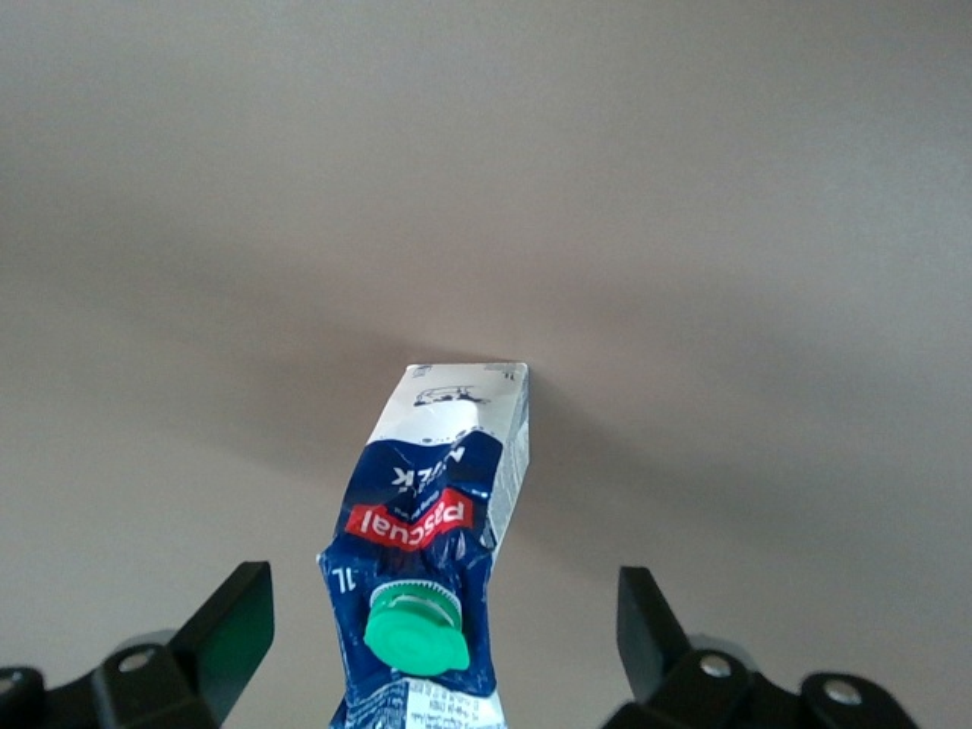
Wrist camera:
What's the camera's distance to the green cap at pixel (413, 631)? around 18.4cm
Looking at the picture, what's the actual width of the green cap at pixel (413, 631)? around 3.0cm
